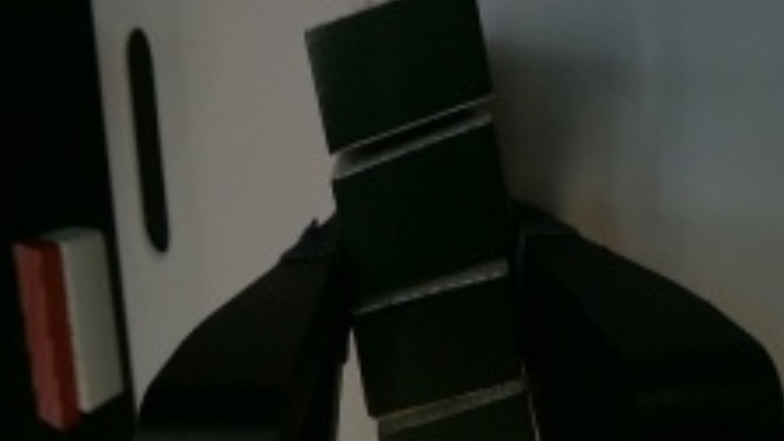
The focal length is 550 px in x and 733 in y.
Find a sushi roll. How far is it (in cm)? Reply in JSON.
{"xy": [404, 85], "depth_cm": 11.3}
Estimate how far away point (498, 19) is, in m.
0.17
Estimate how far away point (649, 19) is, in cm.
14.3
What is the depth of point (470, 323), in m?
0.12
